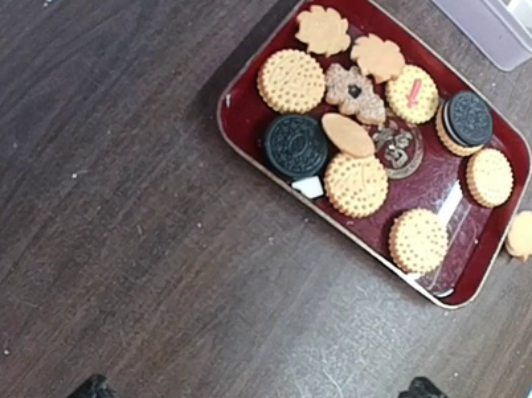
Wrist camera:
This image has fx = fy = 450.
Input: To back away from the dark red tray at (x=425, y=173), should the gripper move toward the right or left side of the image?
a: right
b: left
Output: b
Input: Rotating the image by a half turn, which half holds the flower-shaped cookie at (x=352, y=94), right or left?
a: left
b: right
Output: a
